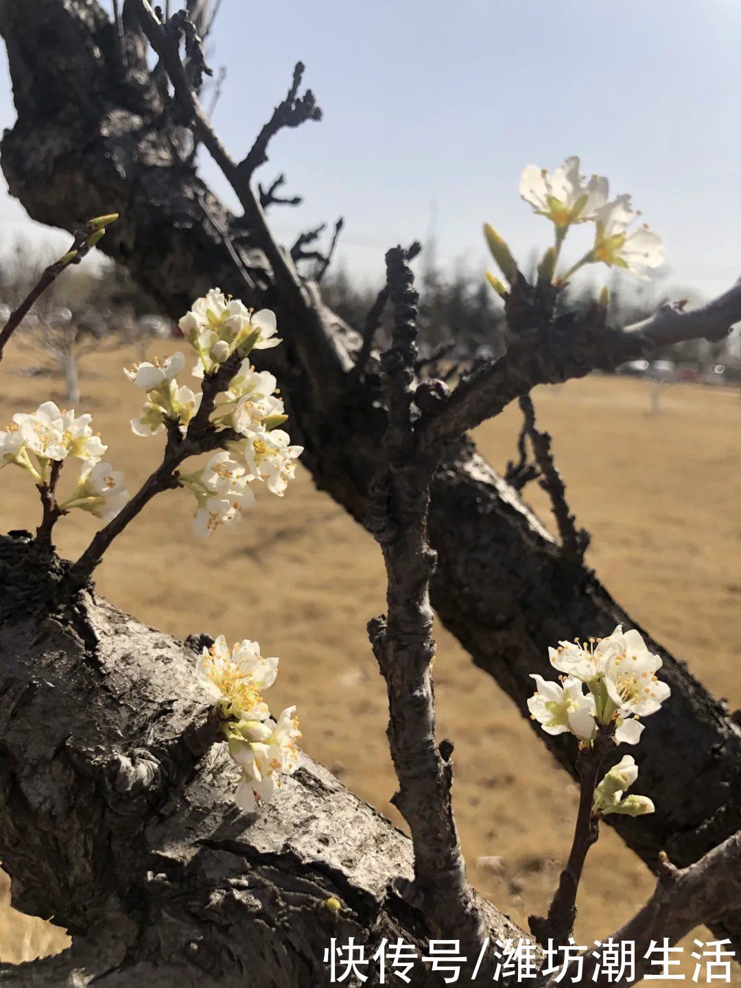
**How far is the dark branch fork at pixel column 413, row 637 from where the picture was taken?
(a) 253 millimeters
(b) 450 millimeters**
a

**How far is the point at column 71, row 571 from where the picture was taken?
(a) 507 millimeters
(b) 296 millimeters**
b

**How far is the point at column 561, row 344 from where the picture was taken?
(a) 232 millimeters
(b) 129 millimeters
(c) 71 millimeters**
a

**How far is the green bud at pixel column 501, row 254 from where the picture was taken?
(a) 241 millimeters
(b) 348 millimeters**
a

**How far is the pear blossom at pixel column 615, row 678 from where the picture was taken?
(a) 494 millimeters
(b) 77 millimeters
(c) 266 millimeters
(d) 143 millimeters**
c

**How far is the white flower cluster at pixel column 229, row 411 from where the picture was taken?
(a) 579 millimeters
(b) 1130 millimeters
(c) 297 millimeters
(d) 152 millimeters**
c

